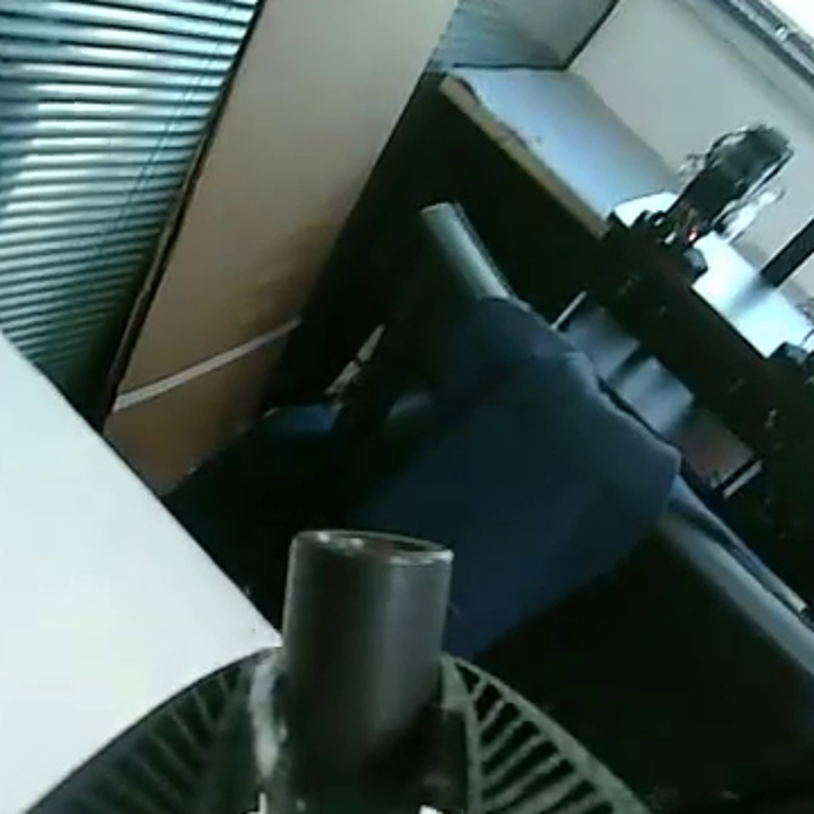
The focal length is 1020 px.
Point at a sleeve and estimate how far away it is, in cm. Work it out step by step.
Location: (365, 589)
Edges: (253, 688), (440, 704)
Apparent span = sqrt((440 - 253)**2 + (704 - 688)**2) = 188 px
Real span ~ 2.3 cm
Depth = focal length * real span / apparent span = 1020 * 2.3 / 188 = 12.5 cm
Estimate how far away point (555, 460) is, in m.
0.54
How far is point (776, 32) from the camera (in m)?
1.82
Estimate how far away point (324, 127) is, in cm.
142.2
